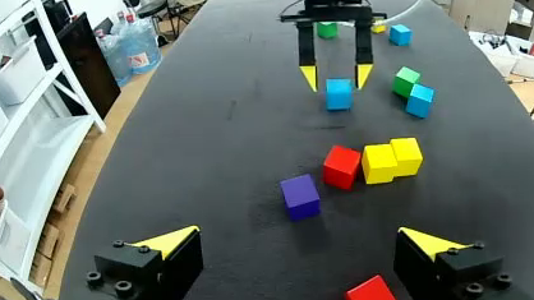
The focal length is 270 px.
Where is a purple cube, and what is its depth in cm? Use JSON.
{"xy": [300, 197], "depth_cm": 24.4}
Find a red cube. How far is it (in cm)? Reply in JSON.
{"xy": [371, 299], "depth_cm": 17.5}
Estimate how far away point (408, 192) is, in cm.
27.0
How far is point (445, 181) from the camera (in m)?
0.274
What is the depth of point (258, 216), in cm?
26.3
